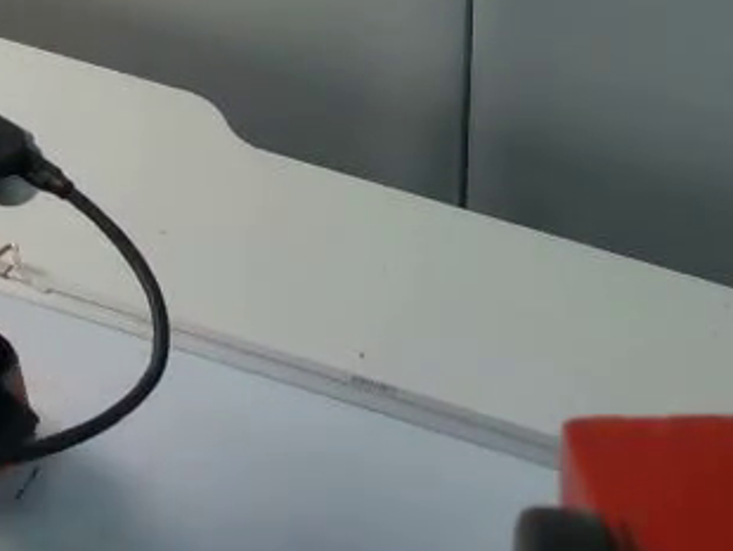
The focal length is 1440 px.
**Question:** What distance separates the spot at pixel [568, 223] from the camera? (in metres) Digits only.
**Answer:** 0.819

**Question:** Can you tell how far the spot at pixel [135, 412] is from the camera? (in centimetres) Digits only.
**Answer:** 64.8

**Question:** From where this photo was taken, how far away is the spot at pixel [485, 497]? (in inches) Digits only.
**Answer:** 24.2

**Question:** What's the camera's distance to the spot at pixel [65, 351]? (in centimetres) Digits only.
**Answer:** 67.8

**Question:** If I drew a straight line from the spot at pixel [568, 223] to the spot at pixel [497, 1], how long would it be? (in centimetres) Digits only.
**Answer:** 14.7

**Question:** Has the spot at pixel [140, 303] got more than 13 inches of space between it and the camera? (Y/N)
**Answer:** Y.

